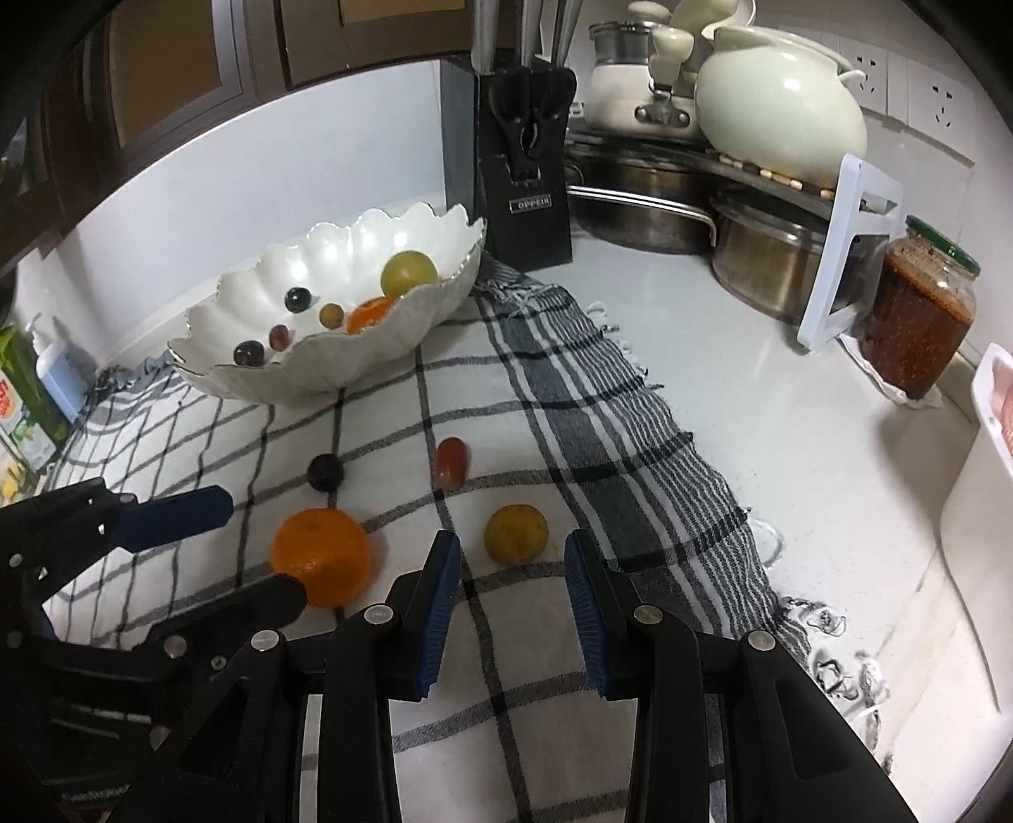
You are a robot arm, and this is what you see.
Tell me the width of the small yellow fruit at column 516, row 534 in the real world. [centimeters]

about 2.8 centimeters

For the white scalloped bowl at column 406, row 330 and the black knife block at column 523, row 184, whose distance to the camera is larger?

the black knife block

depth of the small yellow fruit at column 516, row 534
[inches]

about 6.1 inches

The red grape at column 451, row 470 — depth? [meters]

about 0.191 meters

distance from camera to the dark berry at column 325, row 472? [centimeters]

about 19.5 centimeters

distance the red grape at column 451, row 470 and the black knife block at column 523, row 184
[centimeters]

about 26.8 centimeters

